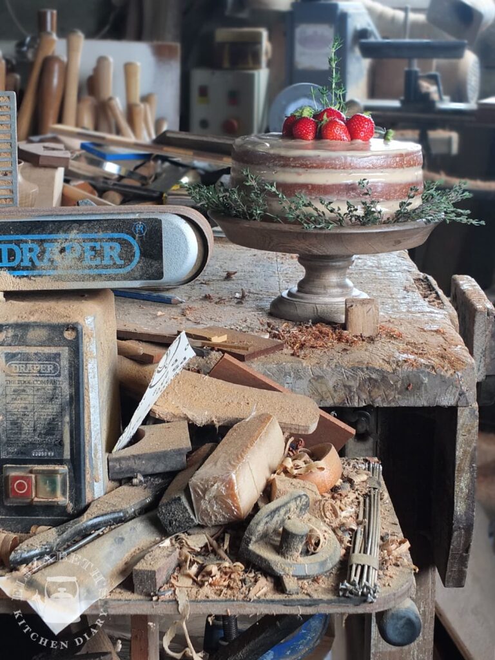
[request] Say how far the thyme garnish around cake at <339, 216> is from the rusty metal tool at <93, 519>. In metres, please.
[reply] 0.50
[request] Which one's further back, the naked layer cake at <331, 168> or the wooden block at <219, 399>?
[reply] naked layer cake
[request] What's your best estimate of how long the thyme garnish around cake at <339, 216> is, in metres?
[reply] 0.33
